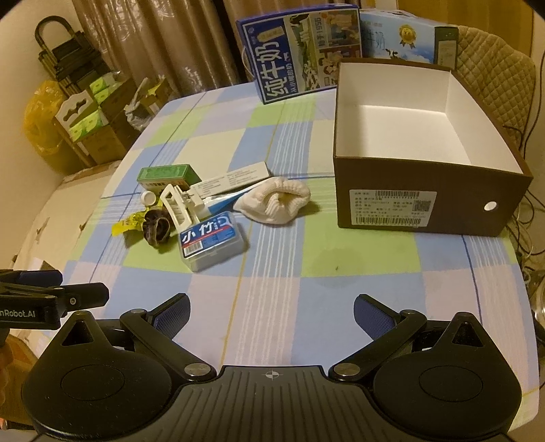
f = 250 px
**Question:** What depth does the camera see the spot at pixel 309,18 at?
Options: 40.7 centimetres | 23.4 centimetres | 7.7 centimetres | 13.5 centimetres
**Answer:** 40.7 centimetres

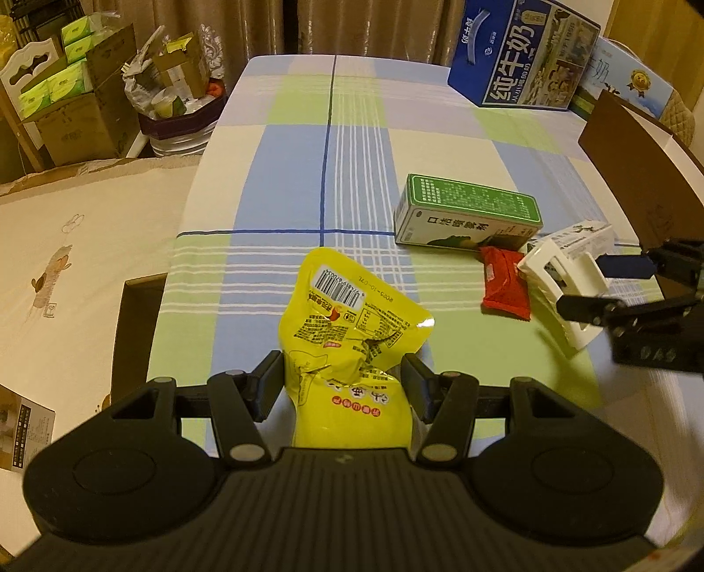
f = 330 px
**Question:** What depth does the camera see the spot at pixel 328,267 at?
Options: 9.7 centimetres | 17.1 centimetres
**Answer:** 17.1 centimetres

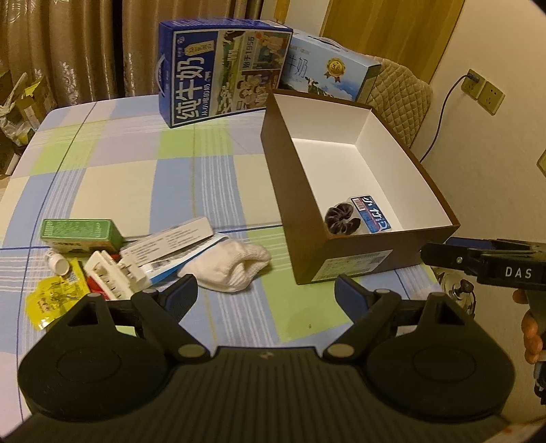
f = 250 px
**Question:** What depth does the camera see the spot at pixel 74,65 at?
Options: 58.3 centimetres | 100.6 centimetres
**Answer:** 100.6 centimetres

